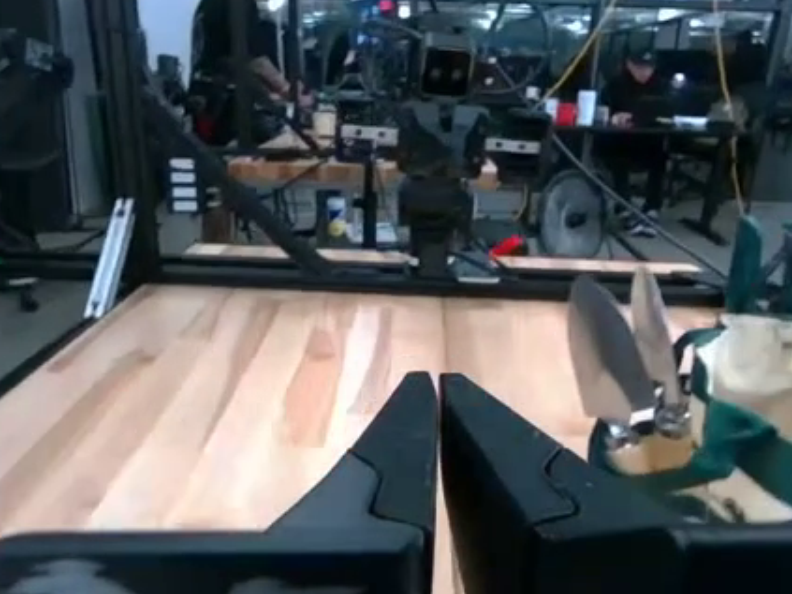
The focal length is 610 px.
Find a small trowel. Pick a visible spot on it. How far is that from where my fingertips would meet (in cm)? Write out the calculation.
Where the fingertips would meet: pixel (446, 405), depth ≈ 10.9 cm
Small trowel: pixel (613, 381), depth ≈ 28.5 cm
Ahead = object depth - fingertip depth = 28.5 - 10.9 = 17.6 cm
Right of the fingertips ≈ 9.5 cm
Down from the fingertips ≈ 1.9 cm
Total distance = √(ahead² + right² + down²) = √(17.6² + 9.5² + 1.9²) = 20.1 cm
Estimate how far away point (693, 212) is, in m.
4.50
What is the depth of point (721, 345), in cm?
30.0
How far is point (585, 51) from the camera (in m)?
3.95
